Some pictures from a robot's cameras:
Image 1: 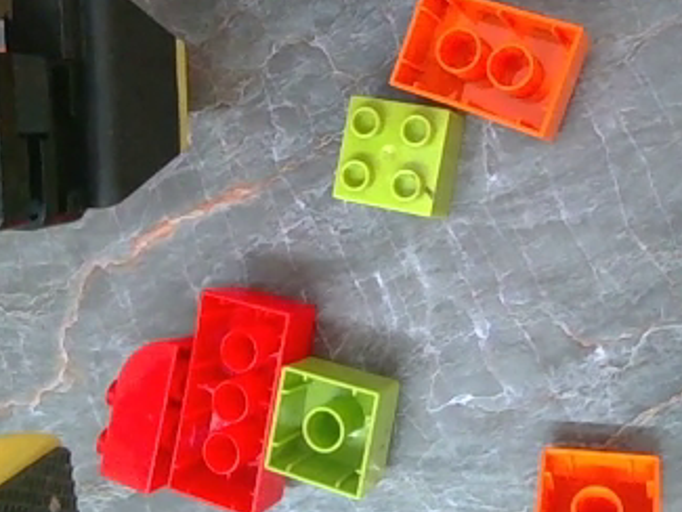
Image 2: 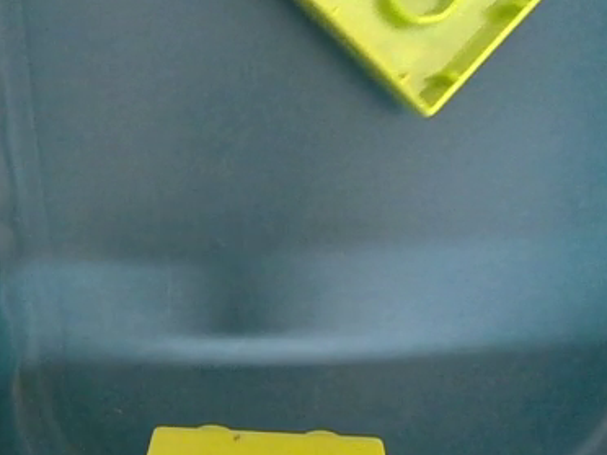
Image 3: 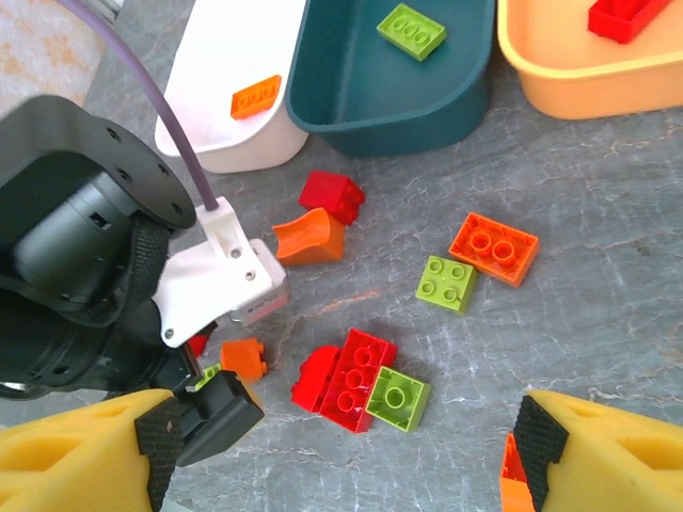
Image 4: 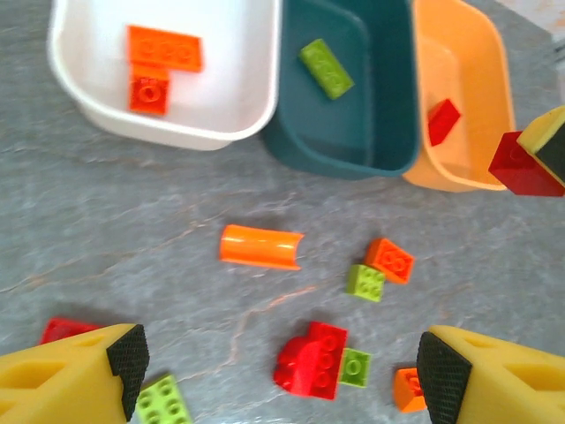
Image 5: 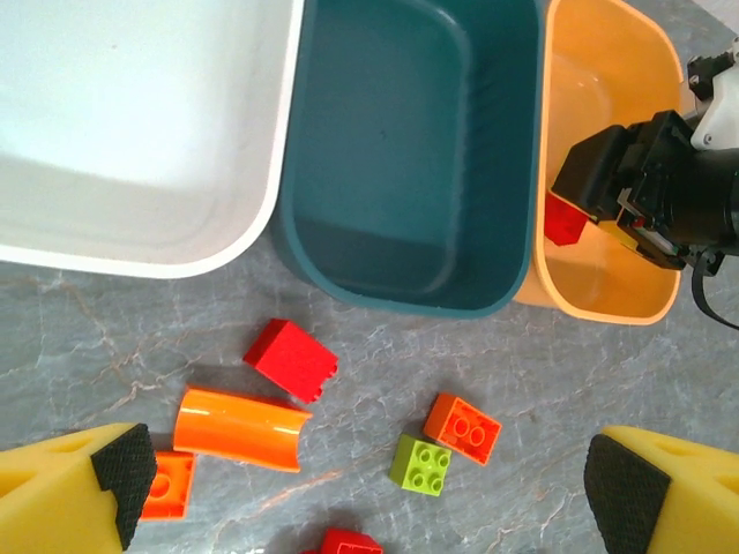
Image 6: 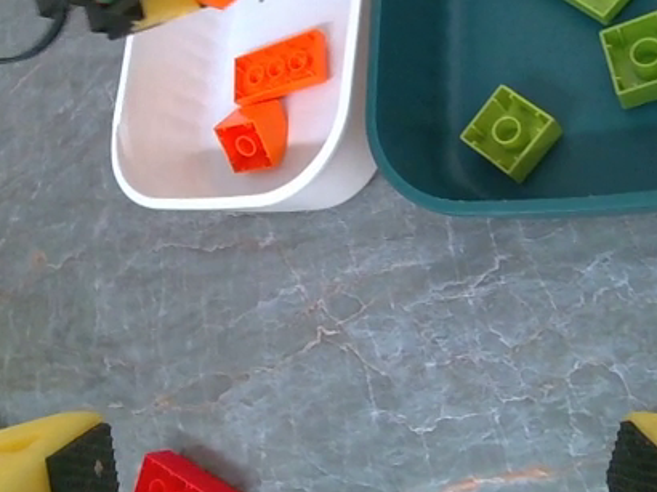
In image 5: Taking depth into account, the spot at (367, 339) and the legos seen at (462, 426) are 9.1 cm apart.
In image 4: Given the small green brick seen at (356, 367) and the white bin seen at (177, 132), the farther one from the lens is the small green brick.
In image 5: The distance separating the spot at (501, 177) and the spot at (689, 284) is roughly 32.0 cm.
